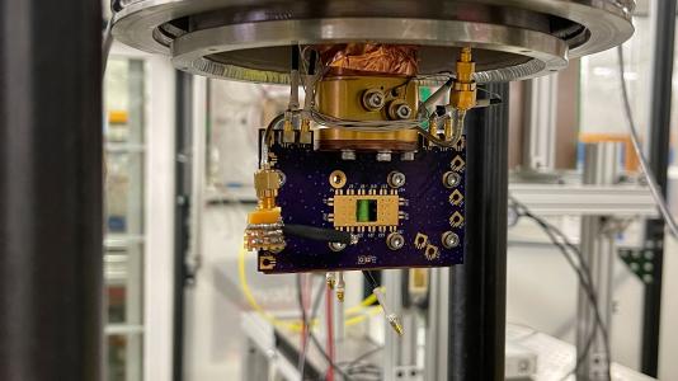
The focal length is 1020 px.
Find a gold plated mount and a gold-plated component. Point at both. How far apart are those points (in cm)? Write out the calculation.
Gold plated mount: at (367, 108), depth ≈ 31.3 cm
Gold-plated component: at (354, 90), depth ≈ 31.3 cm
Gap across the image ≈ 0.7 cm
Depth gap = 31.3 - 31.3 = 0.0 cm
Total distance = √(gap across the image² + depth gap²) = √(0.7² + 0.0²) = 0.7 cm
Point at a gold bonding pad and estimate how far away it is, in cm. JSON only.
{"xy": [352, 210], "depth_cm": 34.9}
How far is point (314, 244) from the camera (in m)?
0.345
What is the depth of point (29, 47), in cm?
26.6
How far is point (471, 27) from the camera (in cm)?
28.3
